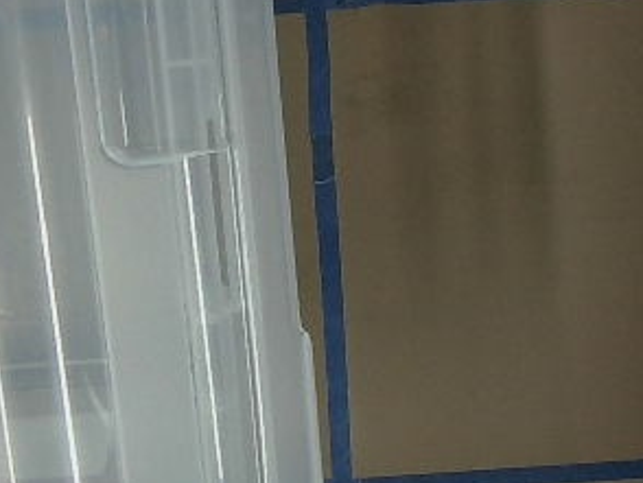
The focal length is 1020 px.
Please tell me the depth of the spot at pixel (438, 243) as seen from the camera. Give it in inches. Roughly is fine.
19 in
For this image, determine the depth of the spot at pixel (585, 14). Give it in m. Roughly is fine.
0.47 m
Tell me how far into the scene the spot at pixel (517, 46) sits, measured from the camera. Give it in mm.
470 mm
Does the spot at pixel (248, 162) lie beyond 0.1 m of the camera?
yes
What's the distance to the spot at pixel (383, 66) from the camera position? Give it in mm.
471 mm
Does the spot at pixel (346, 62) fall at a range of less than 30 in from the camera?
yes
